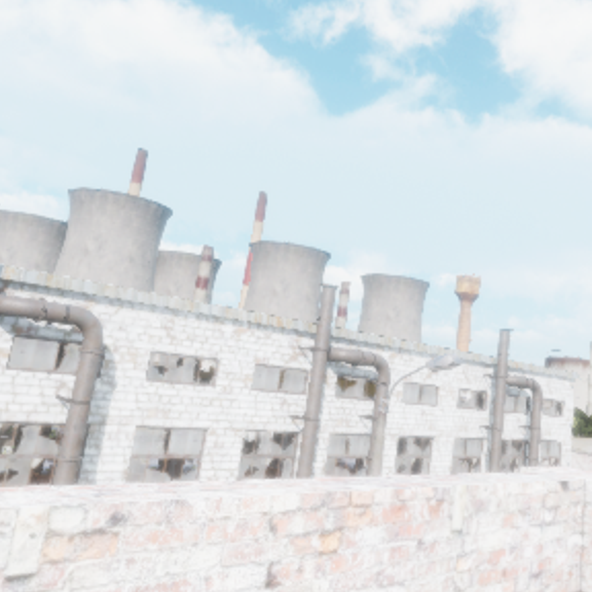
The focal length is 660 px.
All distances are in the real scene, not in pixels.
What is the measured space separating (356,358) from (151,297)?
946 cm

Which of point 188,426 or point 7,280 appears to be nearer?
point 7,280

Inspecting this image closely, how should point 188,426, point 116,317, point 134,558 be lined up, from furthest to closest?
point 188,426 → point 116,317 → point 134,558

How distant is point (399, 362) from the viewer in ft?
106

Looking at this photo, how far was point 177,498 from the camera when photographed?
255cm

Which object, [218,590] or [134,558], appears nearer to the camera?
[134,558]

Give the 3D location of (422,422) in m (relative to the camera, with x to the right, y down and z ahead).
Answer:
(6.55, 6.29, 33.32)

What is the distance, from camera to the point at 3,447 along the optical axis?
60.4 metres

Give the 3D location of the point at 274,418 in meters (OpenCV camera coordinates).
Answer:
(-0.66, 4.85, 27.47)

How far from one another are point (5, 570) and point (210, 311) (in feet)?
75.8

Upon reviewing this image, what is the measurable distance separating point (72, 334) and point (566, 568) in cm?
2004

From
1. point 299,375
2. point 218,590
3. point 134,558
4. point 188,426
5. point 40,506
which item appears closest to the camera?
point 40,506

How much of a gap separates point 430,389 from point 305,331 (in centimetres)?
2679

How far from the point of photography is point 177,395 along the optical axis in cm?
2473

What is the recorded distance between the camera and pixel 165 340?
2437cm

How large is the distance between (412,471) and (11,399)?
37.5m

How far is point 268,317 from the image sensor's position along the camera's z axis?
88.3 ft

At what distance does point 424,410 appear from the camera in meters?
33.4

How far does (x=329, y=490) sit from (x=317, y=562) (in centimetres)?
29

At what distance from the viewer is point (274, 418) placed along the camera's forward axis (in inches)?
1082

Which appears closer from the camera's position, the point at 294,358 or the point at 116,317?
the point at 116,317

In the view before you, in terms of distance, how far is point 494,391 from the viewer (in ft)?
122

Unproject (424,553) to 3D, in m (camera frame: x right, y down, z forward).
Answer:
(0.67, 1.29, 3.40)
